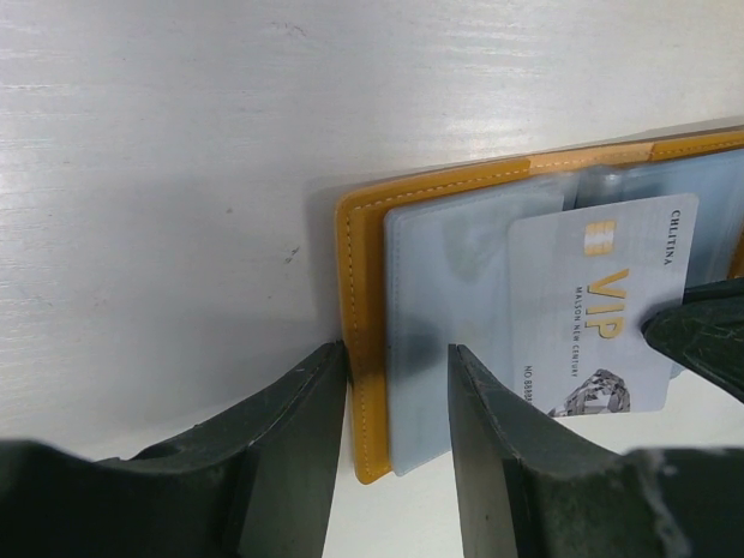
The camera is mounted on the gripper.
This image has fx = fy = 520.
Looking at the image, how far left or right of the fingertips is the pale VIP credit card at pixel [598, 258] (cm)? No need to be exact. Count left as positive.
-6
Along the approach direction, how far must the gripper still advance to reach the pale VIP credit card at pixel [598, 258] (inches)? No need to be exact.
1
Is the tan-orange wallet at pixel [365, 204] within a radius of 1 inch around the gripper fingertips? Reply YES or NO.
NO
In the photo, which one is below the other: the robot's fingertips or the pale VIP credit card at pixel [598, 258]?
the robot's fingertips
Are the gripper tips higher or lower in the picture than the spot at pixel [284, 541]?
higher
